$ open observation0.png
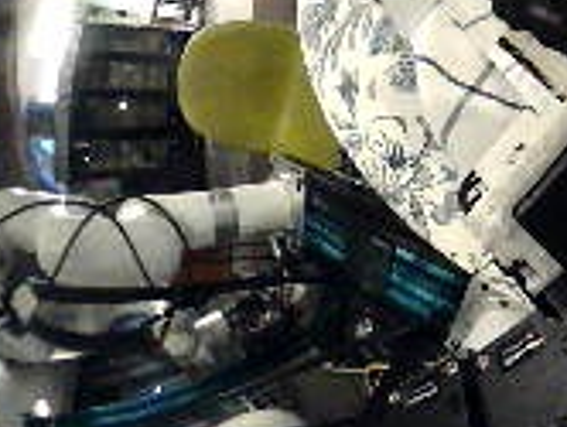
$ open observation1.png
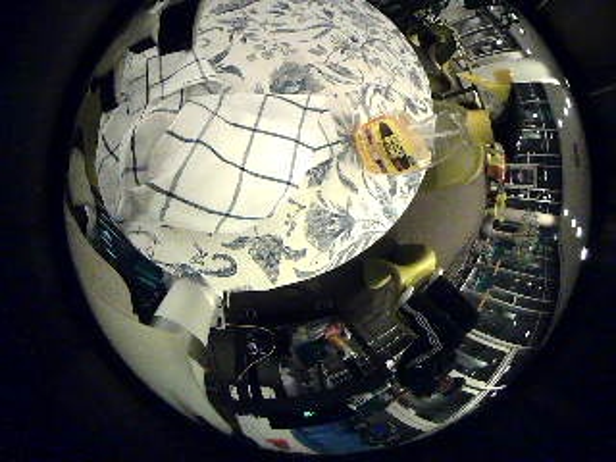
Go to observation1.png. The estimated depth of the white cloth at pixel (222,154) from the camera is 12.4 centimeters.
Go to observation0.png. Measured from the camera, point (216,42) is 75.5 centimeters away.
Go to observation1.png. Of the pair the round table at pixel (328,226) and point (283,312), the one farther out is point (283,312).
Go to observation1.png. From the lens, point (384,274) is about 136.3 centimeters away.
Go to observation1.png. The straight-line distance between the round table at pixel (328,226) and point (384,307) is 225.0 centimeters.
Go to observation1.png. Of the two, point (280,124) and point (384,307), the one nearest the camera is point (280,124).
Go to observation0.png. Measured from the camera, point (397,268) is 35.3 centimeters away.
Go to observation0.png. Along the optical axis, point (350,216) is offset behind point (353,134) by 12.1 centimeters.
